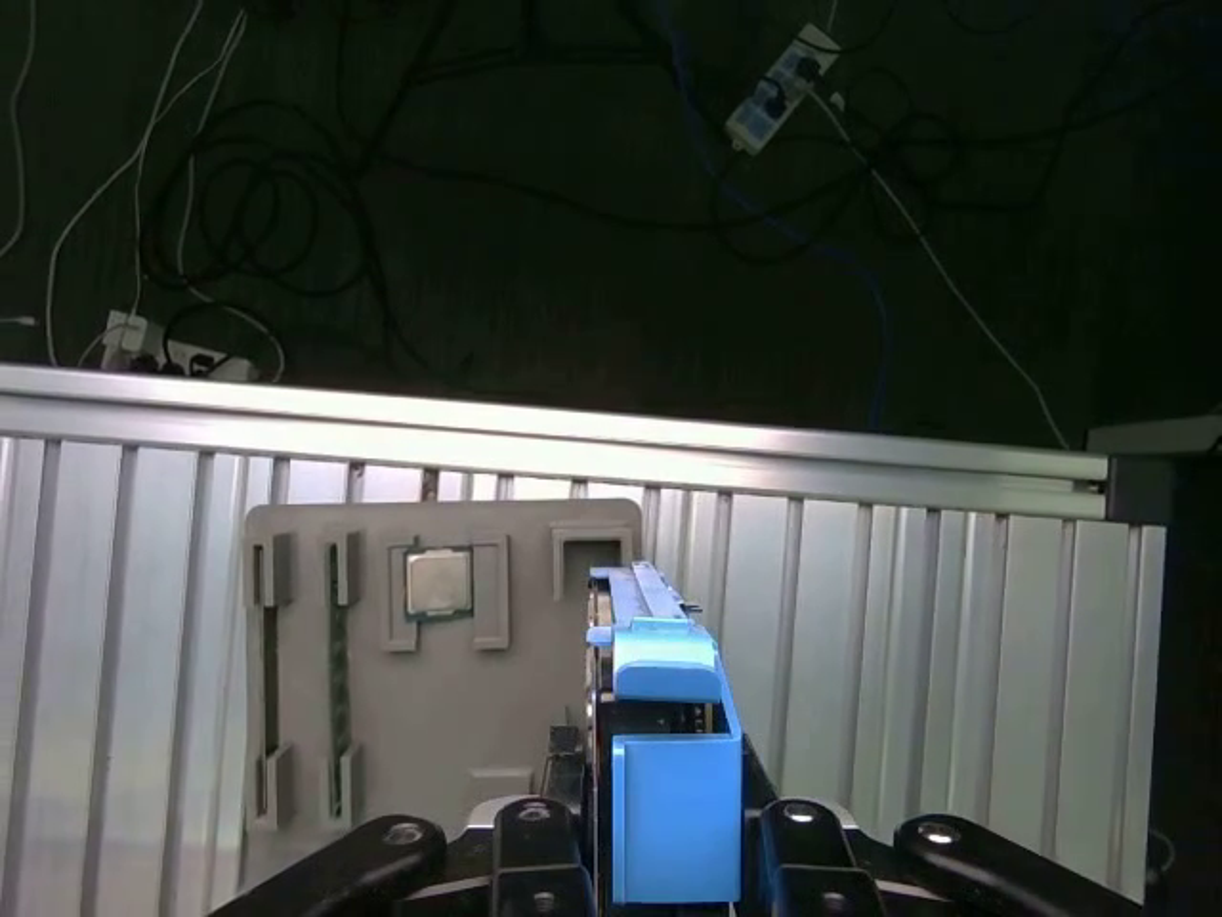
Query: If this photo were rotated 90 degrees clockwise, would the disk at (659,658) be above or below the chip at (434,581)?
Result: Below.
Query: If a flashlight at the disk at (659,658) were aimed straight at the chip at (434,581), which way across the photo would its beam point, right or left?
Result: Left.
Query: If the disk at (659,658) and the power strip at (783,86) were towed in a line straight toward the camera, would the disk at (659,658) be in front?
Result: Yes.
